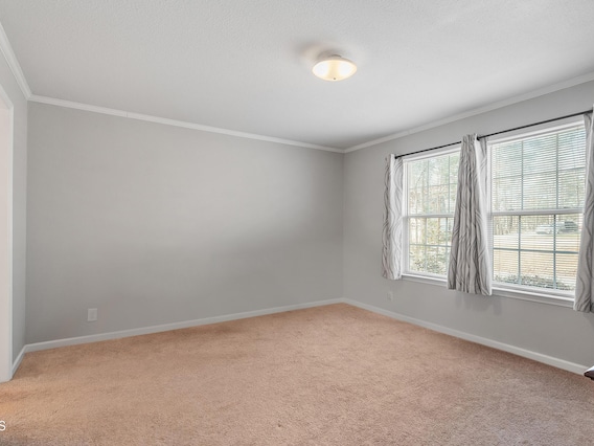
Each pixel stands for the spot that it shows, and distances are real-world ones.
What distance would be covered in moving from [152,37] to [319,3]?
1.14 meters

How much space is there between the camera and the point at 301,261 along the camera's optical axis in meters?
5.10

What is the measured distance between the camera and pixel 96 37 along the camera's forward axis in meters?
2.33

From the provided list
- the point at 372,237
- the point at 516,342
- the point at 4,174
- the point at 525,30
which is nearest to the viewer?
the point at 525,30

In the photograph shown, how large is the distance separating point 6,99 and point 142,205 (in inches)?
61.5

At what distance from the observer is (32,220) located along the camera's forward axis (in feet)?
11.1

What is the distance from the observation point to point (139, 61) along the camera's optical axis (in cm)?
265

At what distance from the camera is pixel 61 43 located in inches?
95.5

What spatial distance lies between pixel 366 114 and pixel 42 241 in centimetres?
351

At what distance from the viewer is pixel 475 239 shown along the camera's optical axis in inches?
135

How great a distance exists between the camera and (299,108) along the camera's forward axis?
143 inches

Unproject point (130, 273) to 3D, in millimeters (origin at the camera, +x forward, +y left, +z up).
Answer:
(3855, 1813, -553)

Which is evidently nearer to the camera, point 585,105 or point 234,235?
point 585,105

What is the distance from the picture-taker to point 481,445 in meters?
1.87

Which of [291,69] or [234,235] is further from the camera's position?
[234,235]

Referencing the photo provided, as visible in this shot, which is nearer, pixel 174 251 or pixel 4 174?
pixel 4 174

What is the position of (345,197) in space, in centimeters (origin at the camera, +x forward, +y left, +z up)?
(546, -77, 40)

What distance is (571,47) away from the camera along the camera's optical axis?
2.34 metres

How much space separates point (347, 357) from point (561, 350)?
1.81 metres

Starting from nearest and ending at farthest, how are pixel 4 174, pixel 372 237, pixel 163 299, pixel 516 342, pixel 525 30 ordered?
pixel 525 30
pixel 4 174
pixel 516 342
pixel 163 299
pixel 372 237

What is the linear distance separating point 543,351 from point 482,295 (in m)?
0.69

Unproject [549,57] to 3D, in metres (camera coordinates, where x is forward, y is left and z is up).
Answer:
(2.48, -1.83, 1.20)

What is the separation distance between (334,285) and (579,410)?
3438 millimetres
